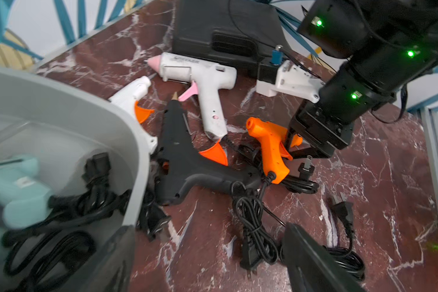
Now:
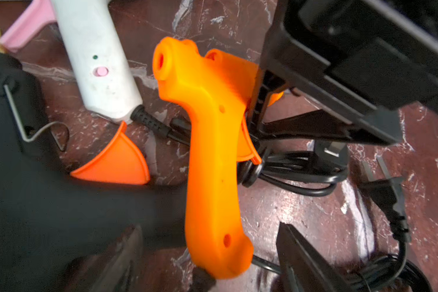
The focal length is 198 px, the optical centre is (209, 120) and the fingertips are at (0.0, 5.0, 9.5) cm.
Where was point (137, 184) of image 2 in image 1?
[224, 164]
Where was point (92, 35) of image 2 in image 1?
[214, 102]
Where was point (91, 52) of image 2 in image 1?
[212, 109]
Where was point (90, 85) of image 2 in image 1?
[210, 121]
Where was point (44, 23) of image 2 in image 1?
[193, 94]
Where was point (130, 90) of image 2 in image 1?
[225, 127]
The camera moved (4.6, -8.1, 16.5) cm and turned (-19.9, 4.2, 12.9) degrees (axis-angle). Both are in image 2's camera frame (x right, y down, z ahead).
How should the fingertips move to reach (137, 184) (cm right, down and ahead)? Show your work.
In image 1: (224, 164)
Lens distortion: small
With the camera's turn undone = (224, 164) rotated by (19.9, -4.2, -12.9) degrees = (211, 92)
Disparity in y = 92 - 184 = -92 px
Pixels from centre = 92 - 120 = -28 px
Depth = (focal length × move down - pixels from centre × move ahead) / disparity = (198 × (-8.1) - (-28) × 16.5) / (-92) = (-1603.8 - (-462)) / (-92) = -1141.8 / (-92) = 12.4 cm
Right of the camera ≈ -4.5 cm
Down from the camera ≈ 3.7 cm
From the fingertips = (right, down, depth) - fingertips = (-4.5, 3.7, 12.4) - (0.0, 5.0, 9.5) = (-4.5, -1.3, 2.9) cm
Would the fingertips close on that exact spot? no
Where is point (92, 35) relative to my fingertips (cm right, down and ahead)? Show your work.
In image 1: (214, 102)
Lens distortion: small
With the camera's turn undone = (214, 102) rotated by (19.9, -4.2, -12.9) degrees = (186, 29)
Disparity in x = 186 - 92 = 94 px
Pixels from centre = 186 - 209 = -23 px
Depth = (focal length × move right - pixels from centre × move ahead) / disparity = (198 × 4.6 - (-23) × 16.5) / 94 = (910.8 - (-379.5)) / 94 = 1290.3 / 94 = 13.7 cm
Right of the camera ≈ -8.1 cm
Down from the camera ≈ -5.5 cm
From the fingertips = (right, down, depth) - fingertips = (-8.1, -5.5, 13.7) - (0.0, 5.0, 9.5) = (-8.1, -10.5, 4.2) cm
Would the fingertips close on that exact spot? no
